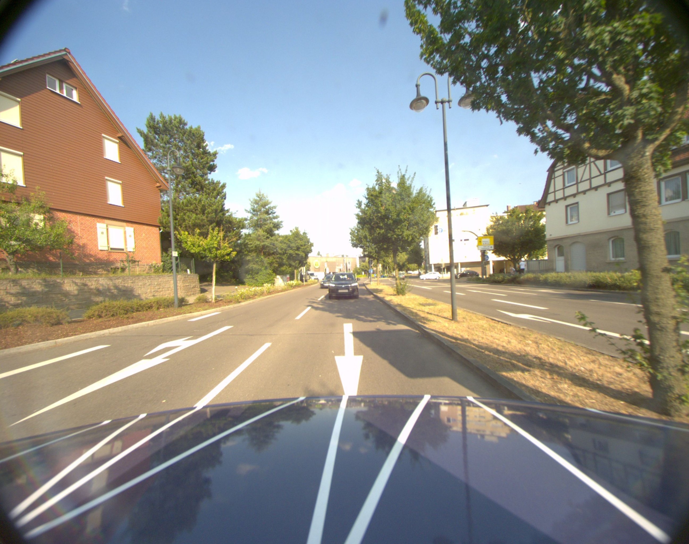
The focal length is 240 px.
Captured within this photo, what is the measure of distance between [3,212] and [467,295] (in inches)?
946

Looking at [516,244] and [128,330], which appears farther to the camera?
[516,244]

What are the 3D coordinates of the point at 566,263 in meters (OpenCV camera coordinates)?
(17.83, -0.91, 19.60)

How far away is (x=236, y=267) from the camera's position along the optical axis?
117ft

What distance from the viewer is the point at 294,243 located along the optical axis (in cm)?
2693

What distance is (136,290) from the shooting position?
14.5 metres

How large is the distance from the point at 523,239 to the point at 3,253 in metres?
40.1

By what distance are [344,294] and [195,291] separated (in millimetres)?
12520

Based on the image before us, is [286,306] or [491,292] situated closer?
[286,306]

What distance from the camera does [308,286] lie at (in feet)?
100

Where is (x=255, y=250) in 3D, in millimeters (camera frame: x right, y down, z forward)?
(-11102, -2987, 29781)

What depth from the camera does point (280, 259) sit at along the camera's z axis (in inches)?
1236

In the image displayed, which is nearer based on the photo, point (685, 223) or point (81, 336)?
point (81, 336)

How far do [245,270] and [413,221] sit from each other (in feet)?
76.4

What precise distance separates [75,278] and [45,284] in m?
1.35

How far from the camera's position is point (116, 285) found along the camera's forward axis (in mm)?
13512

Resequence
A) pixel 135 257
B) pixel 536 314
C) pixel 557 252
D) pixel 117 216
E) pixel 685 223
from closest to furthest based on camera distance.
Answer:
pixel 536 314 → pixel 685 223 → pixel 117 216 → pixel 135 257 → pixel 557 252

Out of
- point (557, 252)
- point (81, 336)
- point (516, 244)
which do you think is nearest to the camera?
point (81, 336)

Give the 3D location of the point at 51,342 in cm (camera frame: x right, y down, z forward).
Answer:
(-728, 168, 599)

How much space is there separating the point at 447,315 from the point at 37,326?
12442 mm

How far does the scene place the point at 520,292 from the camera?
16850 mm

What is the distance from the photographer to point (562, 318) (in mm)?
7960

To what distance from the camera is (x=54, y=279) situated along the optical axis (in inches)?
452
